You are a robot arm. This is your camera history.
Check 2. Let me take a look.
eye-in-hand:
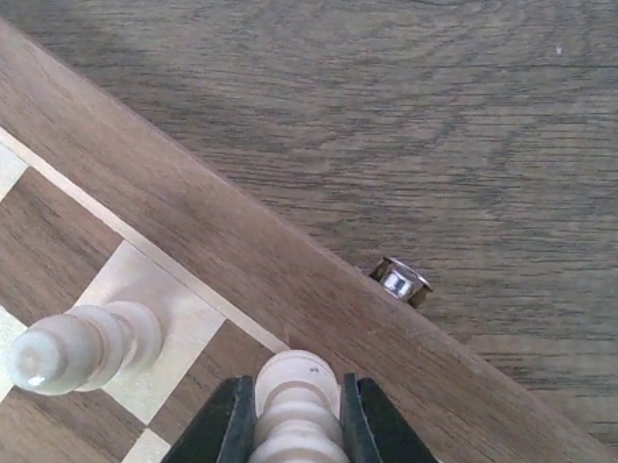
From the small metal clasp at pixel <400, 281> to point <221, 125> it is 3 inches.
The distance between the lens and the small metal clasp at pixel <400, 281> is 5 inches.
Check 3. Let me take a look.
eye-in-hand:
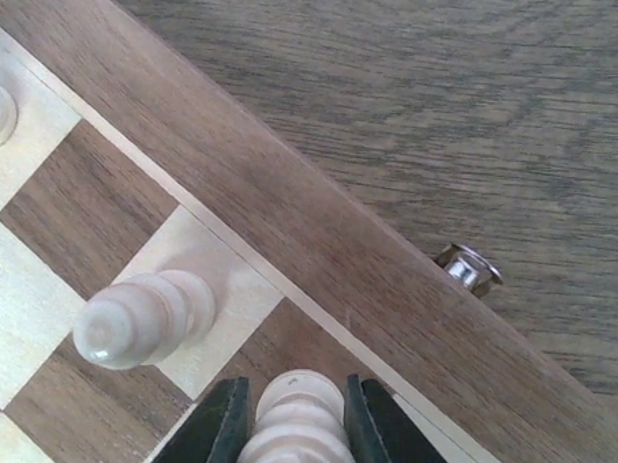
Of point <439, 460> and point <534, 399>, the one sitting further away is point <534, 399>.
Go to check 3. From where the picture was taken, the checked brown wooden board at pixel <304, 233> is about 5 inches away.
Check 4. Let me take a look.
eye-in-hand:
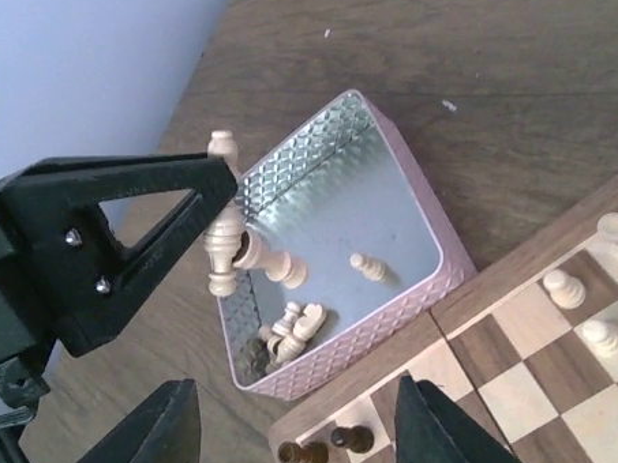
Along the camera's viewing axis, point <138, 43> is 27 inches out.
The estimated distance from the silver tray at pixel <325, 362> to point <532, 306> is 5 inches.
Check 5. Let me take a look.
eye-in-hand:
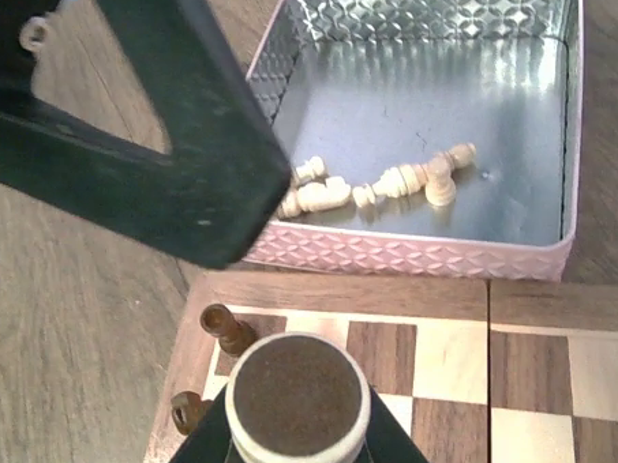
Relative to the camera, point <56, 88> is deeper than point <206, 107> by 14 inches.
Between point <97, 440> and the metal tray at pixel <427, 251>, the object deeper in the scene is point <97, 440>.
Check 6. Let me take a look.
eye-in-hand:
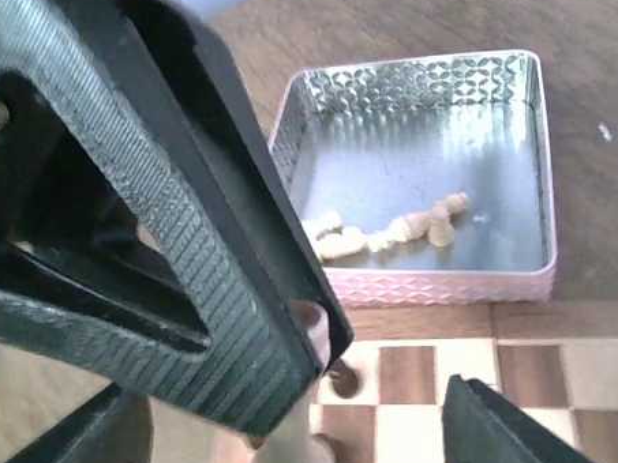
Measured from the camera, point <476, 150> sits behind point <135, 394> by 11 inches.
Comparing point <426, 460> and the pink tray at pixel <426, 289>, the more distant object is the pink tray at pixel <426, 289>.
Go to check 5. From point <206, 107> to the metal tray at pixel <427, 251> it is 7 inches.
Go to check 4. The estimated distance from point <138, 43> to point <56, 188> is 22 inches.
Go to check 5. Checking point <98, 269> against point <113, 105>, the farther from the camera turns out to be point <113, 105>.
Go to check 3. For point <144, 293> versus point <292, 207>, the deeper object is point <292, 207>.
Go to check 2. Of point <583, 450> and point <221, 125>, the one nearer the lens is point <583, 450>.
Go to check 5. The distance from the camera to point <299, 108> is 14 inches.
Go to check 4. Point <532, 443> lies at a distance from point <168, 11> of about 26 inches.
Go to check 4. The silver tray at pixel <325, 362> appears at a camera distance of 14 inches.
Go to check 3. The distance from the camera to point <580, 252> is 5 inches.
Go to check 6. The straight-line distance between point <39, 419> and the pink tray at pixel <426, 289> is 10 inches.
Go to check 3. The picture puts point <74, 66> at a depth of 5 inches.
